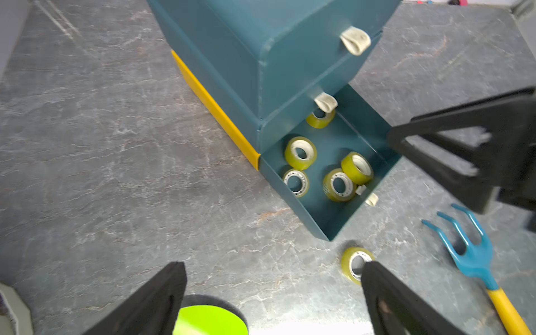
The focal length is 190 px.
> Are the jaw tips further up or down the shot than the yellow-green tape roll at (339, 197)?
In the shot, the jaw tips appear further down.
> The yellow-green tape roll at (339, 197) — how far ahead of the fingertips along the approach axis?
Something like 17.5 centimetres.
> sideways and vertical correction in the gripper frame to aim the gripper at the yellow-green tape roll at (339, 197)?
It's 10.6 centimetres right and 8.4 centimetres down in the gripper's frame.
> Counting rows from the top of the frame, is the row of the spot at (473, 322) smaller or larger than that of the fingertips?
The row number is larger for the spot at (473, 322).
